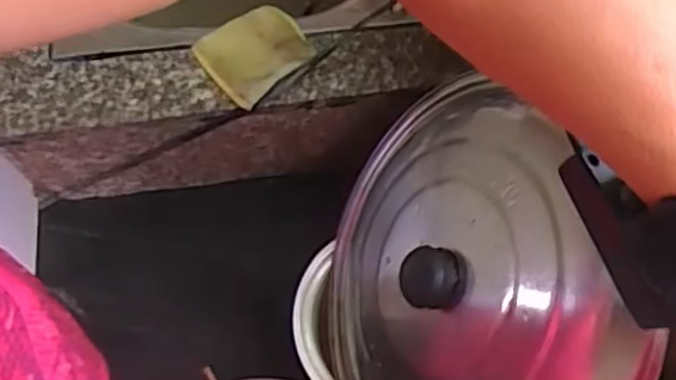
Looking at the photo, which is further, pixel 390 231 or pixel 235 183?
pixel 235 183

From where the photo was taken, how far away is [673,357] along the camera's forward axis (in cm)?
39.6

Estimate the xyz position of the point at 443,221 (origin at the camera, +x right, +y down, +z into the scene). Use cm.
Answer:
(7.7, 2.3, 52.2)

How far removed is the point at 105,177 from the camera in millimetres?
752

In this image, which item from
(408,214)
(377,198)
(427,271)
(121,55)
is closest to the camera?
(427,271)

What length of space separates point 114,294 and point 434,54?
16.24 inches

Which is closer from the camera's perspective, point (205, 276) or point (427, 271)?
point (427, 271)

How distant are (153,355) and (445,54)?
0.42 m

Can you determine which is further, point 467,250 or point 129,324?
point 129,324

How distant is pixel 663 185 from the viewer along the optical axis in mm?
199

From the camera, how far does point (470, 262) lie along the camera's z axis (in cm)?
50.0

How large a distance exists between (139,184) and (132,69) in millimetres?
154

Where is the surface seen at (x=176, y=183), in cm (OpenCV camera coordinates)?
(-17.7, -0.7, 78.7)

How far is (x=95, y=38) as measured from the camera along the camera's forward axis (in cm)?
69.0

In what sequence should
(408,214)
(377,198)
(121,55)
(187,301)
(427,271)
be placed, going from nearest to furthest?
(427,271), (408,214), (377,198), (121,55), (187,301)

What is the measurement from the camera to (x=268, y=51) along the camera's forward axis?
672mm

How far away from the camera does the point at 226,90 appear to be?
66.5 centimetres

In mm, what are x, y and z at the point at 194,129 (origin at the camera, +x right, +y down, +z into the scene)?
(-137, -58, 679)

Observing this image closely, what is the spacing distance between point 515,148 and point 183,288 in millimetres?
420

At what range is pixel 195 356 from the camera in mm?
738

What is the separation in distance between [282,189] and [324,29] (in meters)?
0.20

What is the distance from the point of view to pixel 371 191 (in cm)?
62.6

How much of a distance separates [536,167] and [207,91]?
1.084 ft
